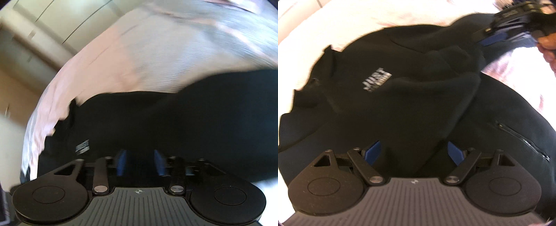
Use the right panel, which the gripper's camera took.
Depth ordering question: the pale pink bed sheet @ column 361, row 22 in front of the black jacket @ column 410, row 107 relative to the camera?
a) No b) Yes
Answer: a
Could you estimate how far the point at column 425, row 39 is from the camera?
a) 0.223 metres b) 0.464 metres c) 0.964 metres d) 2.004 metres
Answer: a
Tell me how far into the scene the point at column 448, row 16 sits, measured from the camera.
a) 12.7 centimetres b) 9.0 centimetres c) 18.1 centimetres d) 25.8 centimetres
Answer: d
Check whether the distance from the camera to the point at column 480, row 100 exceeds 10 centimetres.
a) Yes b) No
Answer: a
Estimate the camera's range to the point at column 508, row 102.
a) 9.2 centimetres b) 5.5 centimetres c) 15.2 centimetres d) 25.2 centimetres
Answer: c
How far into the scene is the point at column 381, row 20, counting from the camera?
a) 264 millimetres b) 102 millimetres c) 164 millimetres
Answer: a
